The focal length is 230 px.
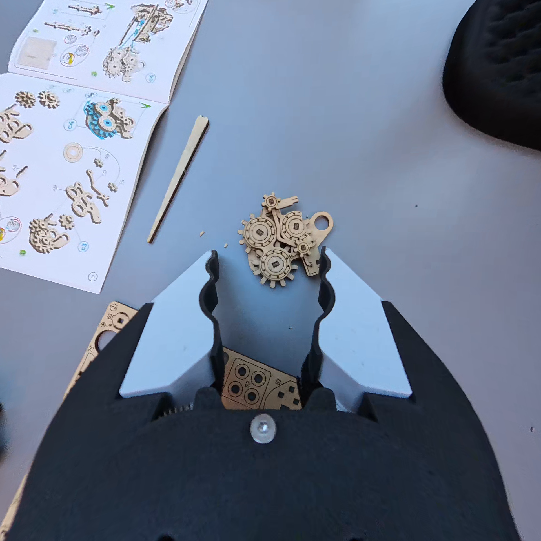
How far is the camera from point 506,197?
0.157 metres

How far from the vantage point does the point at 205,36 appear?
18.7cm

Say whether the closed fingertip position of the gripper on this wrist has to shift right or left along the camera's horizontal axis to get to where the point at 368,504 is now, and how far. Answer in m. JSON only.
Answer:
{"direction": "right", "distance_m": 0.018}

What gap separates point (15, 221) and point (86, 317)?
0.092 m

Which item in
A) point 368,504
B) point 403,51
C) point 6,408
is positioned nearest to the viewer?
point 368,504

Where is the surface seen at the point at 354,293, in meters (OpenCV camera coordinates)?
(0.035, 0.010, 0.095)

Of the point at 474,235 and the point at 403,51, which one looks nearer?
the point at 474,235

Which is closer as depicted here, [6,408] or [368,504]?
[368,504]

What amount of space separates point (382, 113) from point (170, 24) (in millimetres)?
189

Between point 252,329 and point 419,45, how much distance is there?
0.253 metres

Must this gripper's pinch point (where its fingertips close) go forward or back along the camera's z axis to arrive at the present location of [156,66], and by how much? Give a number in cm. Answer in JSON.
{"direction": "forward", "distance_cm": 2.6}

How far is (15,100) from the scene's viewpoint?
0.570 feet

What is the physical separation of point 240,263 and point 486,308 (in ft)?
0.531

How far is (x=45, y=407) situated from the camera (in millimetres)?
145

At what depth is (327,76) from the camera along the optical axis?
0.177 m

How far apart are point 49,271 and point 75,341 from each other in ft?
0.176

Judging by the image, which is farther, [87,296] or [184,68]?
[184,68]

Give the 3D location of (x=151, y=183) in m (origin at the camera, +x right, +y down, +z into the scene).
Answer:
(-0.088, -0.065, 0.168)

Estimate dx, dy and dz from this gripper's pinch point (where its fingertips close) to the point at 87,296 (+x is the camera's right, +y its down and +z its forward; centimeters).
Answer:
(-12.5, 3.2, 0.3)

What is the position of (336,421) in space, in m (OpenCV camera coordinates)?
(0.015, 0.034, 0.051)

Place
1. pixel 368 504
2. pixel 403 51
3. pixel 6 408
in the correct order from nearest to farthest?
pixel 368 504 → pixel 6 408 → pixel 403 51

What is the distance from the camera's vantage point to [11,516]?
0.442 feet

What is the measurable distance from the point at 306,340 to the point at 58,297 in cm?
17.2

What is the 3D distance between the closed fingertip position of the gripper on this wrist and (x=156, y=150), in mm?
117

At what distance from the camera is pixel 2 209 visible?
16.7 centimetres

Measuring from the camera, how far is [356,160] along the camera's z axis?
0.542ft

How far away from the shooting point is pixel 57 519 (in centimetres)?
3.9
